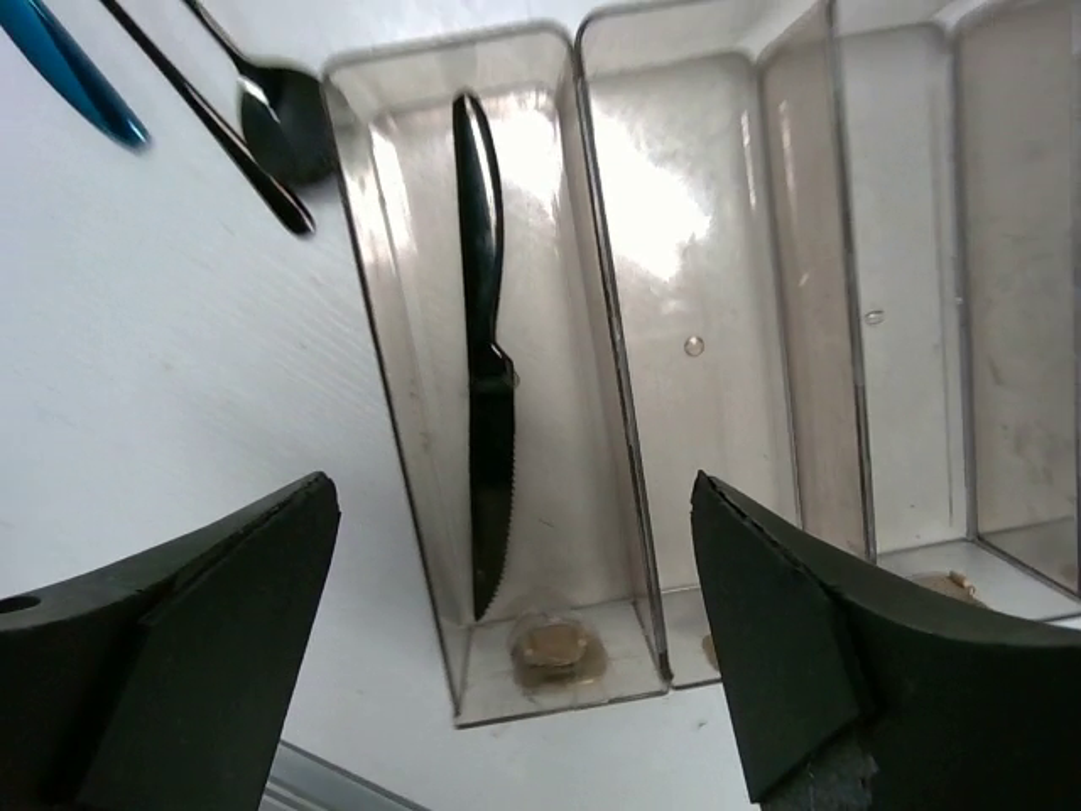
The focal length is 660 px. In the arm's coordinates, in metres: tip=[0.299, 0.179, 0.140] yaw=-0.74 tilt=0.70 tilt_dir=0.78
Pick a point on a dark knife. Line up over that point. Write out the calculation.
Dark knife: at (494, 379)
Going straight down, the gripper lands at: (513, 398)
Gap right in the image ≈ -0.008 m
Gap up in the image ≈ 0.007 m
Image right, in the arm's axes = (cos(yaw), sin(yaw)) = (cos(-0.74), sin(-0.74)) = (0.738, -0.674)
Image up, in the arm's axes = (-sin(yaw), cos(yaw)) = (0.674, 0.738)
Move = gap right × image right + gap up × image up = -0.008 × (0.738, -0.674) + 0.007 × (0.674, 0.738) = (-0.001, 0.011) m
New position = tip + move = (0.299, 0.179) + (-0.001, 0.011) = (0.298, 0.190) m
Length of the move = √((-0.001)² + 0.011²) = 0.011 m
Already lined up (within 0.02 m)? 0.011 < 0.02, so yes
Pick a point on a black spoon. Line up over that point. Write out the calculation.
Black spoon: at (282, 117)
Going straight down, the gripper lands at: (513, 398)
Gap right in the image ≈ -0.084 m
Gap up in the image ≈ 0.106 m
Image right, in the arm's axes = (cos(yaw), sin(yaw)) = (cos(-0.74), sin(-0.74)) = (0.738, -0.674)
Image up, in the arm's axes = (-sin(yaw), cos(yaw)) = (0.674, 0.738)
Move = gap right × image right + gap up × image up = -0.084 × (0.738, -0.674) + 0.106 × (0.674, 0.738) = (0.009, 0.135) m
New position = tip + move = (0.299, 0.179) + (0.009, 0.135) = (0.308, 0.314) m
Length of the move = √(0.009² + 0.135²) = 0.135 m
Already lined up (within 0.02 m)? 0.135 ≥ 0.02, so no
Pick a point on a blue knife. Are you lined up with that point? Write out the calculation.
Blue knife: at (43, 41)
Going straight down, the gripper lands at: (513, 398)
Gap right in the image ≈ -0.173 m
Gap up in the image ≈ 0.133 m
Image right, in the arm's axes = (cos(yaw), sin(yaw)) = (cos(-0.74), sin(-0.74)) = (0.738, -0.674)
Image up, in the arm's axes = (-sin(yaw), cos(yaw)) = (0.674, 0.738)
Move = gap right × image right + gap up × image up = -0.173 × (0.738, -0.674) + 0.133 × (0.674, 0.738) = (-0.038, 0.215) m
New position = tip + move = (0.299, 0.179) + (-0.038, 0.215) = (0.261, 0.394) m
Length of the move = √((-0.038)² + 0.215²) = 0.218 m
Lined up (within 0.02 m)? 0.218 ≥ 0.02, so no
